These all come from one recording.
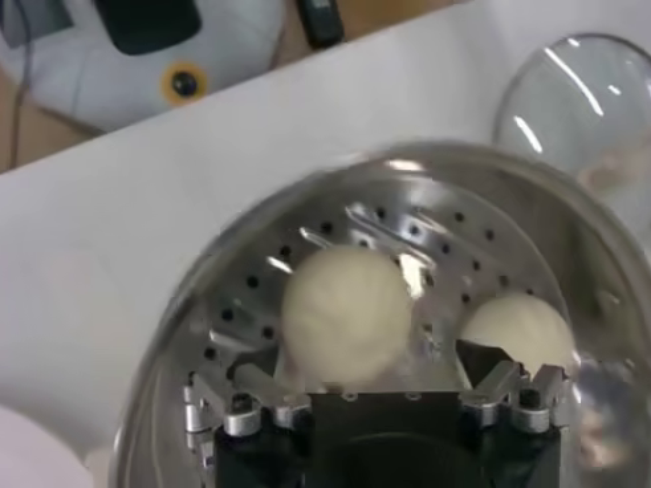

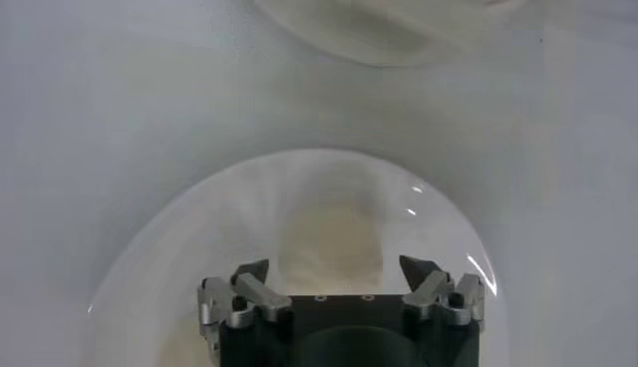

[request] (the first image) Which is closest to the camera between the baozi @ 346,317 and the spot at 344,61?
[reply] the baozi @ 346,317
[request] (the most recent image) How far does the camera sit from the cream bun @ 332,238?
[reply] 25.4 cm
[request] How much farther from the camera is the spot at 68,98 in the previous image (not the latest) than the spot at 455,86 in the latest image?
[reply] 55.6 cm
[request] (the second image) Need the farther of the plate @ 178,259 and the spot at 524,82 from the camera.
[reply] the spot at 524,82
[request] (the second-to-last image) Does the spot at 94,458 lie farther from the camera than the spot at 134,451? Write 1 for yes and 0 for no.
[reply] 1
